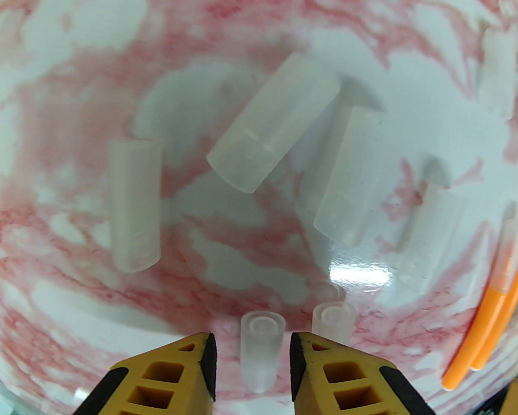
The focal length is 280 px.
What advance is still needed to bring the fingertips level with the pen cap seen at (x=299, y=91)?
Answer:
1.3 cm
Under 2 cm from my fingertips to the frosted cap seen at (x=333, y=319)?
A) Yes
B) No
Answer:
B
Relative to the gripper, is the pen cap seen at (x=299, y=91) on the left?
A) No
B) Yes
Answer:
A
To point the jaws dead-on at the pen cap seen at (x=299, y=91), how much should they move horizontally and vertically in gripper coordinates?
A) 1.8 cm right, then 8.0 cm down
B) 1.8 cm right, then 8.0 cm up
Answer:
B
